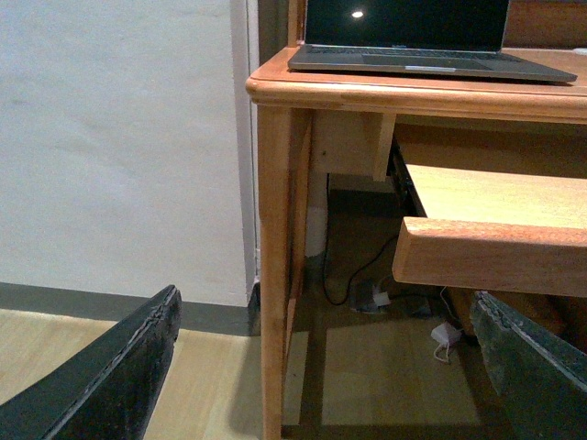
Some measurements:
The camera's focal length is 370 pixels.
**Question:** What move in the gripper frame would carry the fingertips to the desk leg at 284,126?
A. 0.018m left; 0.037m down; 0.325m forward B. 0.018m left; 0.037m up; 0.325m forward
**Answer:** A

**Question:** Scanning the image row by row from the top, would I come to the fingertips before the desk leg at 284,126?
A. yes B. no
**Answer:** B

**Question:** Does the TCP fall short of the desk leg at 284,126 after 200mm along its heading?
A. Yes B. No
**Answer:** A

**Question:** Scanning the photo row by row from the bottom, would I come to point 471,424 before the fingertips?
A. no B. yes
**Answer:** B

